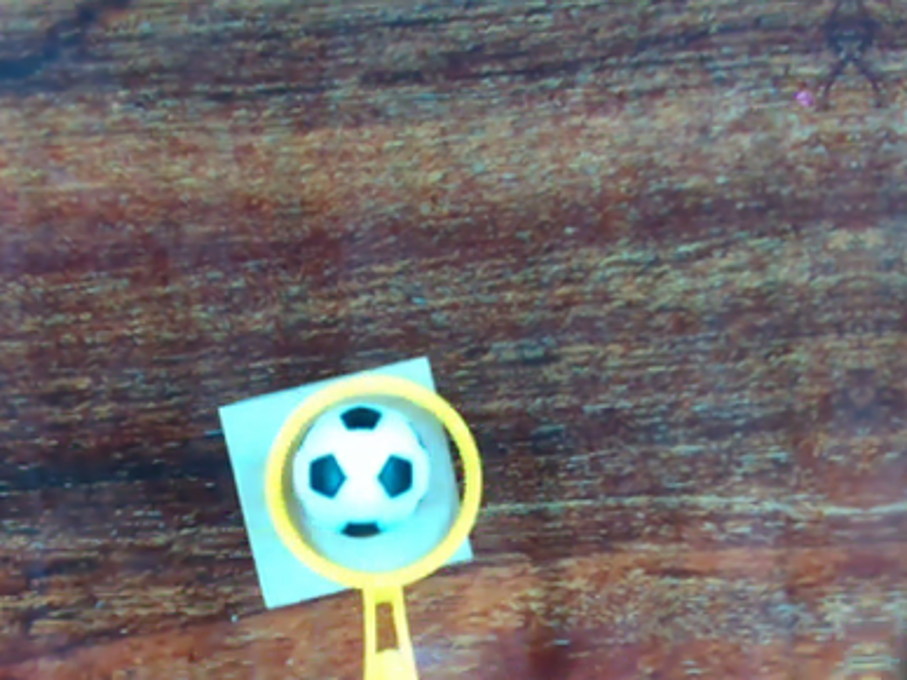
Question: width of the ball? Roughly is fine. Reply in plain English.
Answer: The span of the ball from edge to edge is 34 mm.

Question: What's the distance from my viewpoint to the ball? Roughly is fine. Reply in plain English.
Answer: Relative to the camera, the ball sits at a depth of 261 mm.

